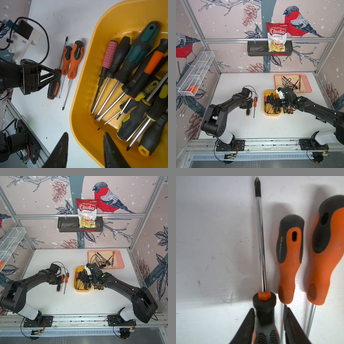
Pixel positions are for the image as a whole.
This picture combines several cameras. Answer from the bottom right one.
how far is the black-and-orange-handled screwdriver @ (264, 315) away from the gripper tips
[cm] The gap is 0.6cm.
